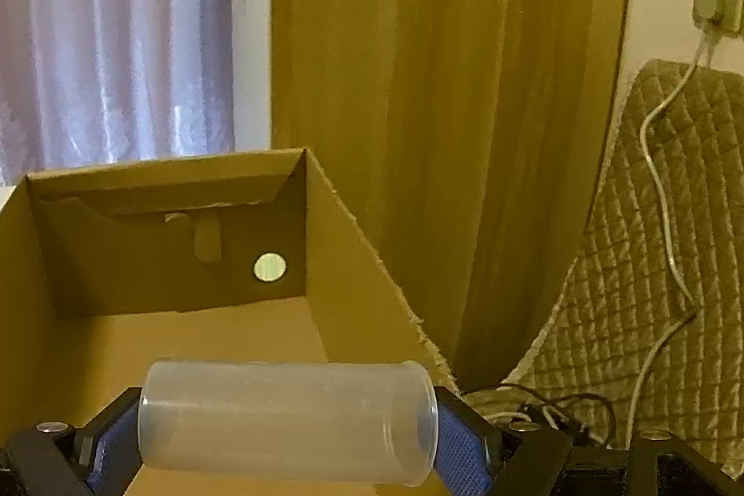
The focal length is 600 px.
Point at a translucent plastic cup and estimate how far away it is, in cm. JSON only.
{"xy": [366, 425], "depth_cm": 12.3}
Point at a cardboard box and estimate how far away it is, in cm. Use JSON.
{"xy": [98, 273], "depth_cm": 45.1}
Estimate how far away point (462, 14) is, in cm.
68.9
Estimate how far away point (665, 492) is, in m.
0.073
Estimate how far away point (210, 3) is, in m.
1.395
